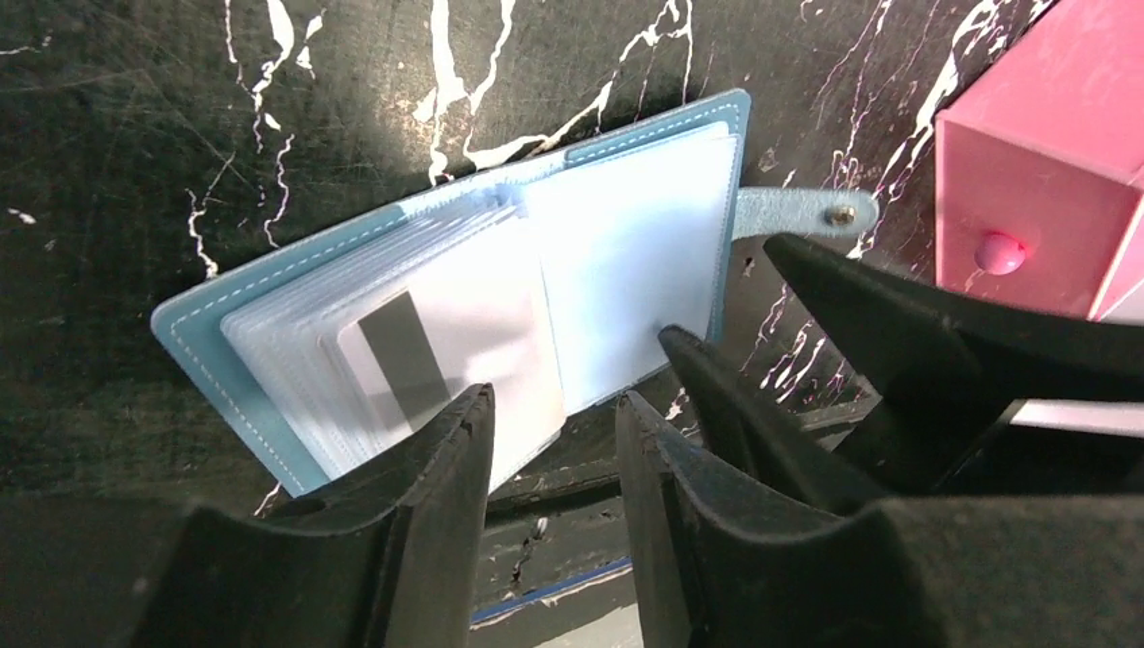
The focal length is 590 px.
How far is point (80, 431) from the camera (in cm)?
13.0
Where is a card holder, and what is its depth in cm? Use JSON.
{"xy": [634, 245], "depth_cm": 16.6}
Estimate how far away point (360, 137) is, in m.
0.13
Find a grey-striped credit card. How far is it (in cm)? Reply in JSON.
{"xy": [459, 344], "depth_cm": 14.8}
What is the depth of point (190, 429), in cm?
14.5
